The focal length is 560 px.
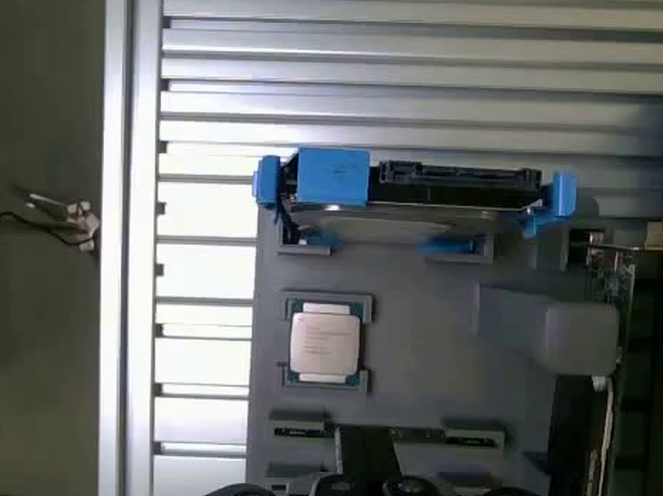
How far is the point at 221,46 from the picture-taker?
1.226 ft

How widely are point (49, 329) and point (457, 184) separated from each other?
121.4cm

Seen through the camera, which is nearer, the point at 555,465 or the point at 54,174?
the point at 555,465

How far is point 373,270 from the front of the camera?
35.9 cm

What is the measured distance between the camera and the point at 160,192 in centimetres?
37.0

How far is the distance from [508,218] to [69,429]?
4.087 feet

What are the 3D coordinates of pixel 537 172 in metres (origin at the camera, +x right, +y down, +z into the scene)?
(0.077, -0.028, 0.213)

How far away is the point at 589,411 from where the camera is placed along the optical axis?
0.288 meters

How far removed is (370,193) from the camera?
0.211 m

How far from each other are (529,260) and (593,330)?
0.141 meters

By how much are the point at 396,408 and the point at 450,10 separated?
0.854 ft

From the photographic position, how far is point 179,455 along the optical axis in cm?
36.6

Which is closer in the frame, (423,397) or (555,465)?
(555,465)

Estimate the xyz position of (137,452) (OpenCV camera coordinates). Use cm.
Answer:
(-13.1, 13.8, 36.4)

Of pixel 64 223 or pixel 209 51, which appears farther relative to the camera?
pixel 64 223

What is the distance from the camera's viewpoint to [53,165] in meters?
1.202

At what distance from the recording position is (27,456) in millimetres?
1202

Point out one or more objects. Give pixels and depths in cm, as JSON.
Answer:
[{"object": "ram", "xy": [470, 432], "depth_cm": 33.7}]
